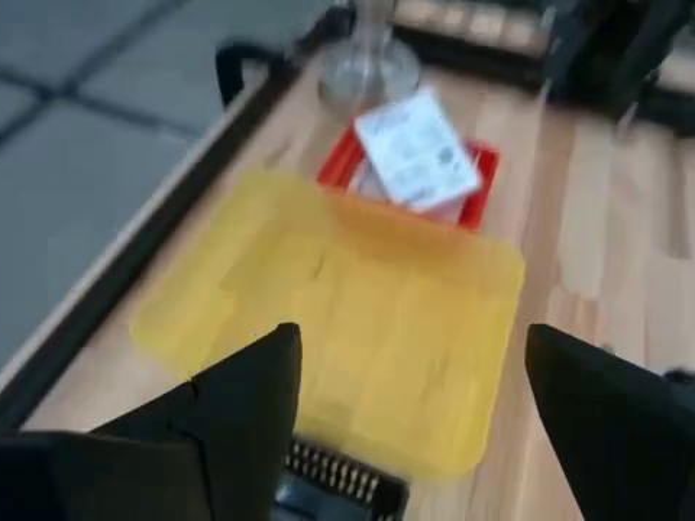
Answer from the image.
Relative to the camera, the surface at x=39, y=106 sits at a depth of 1908 millimetres.
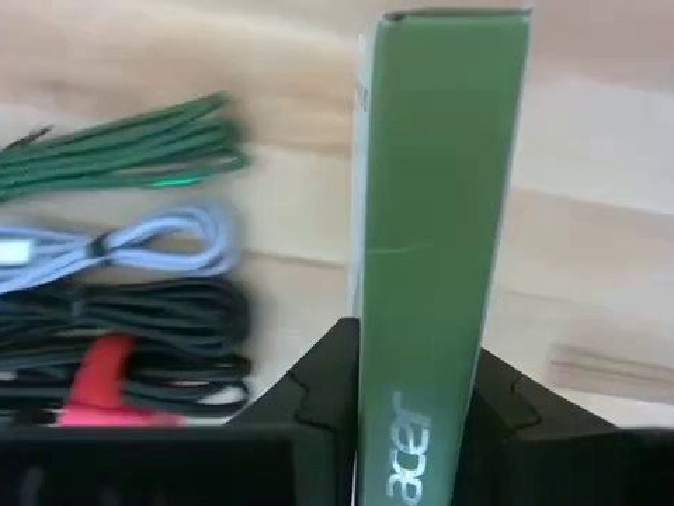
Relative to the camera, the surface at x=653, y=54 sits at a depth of 160 millimetres.
